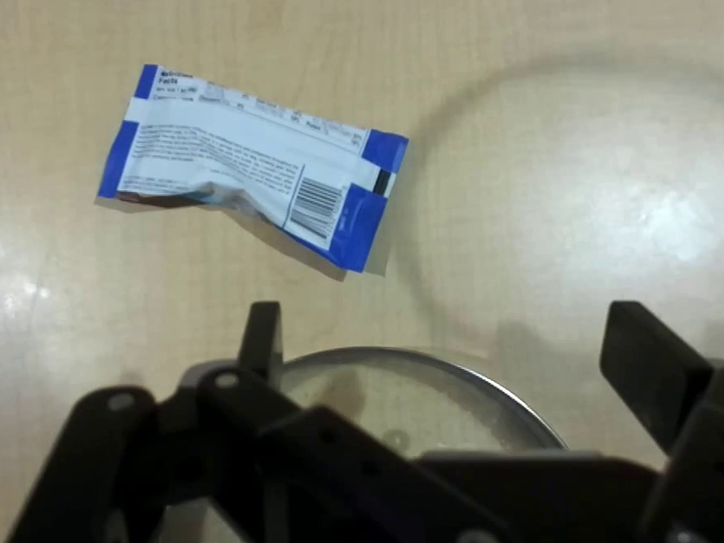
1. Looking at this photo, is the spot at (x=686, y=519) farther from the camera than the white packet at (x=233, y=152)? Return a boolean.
false
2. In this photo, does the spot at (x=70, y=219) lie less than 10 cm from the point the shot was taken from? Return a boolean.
false
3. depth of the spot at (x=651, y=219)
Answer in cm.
roughly 29.9 cm
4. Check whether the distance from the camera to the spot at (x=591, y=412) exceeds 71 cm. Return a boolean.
false
